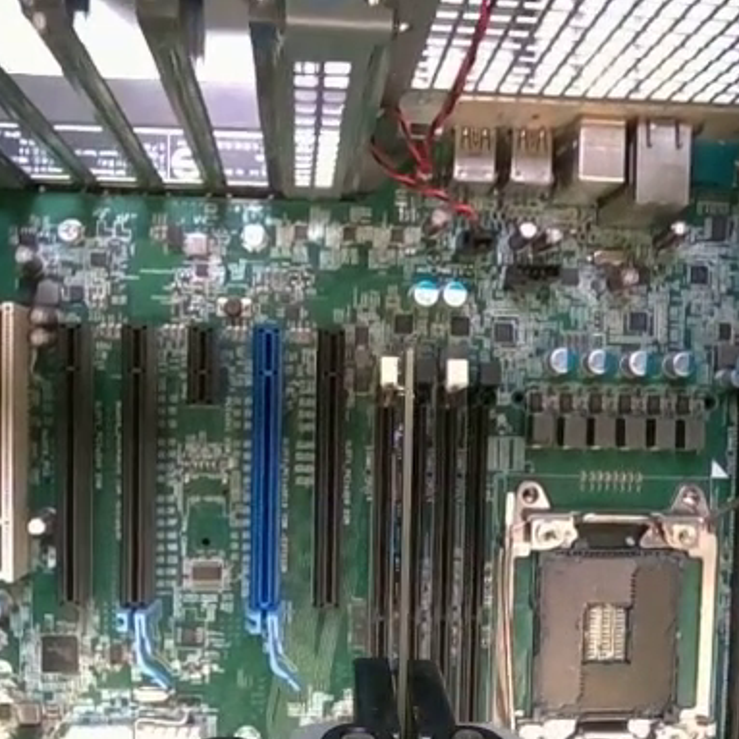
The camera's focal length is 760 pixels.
how wide the empty processor socket near 614,620 is (centimetres)?
4.7 cm.
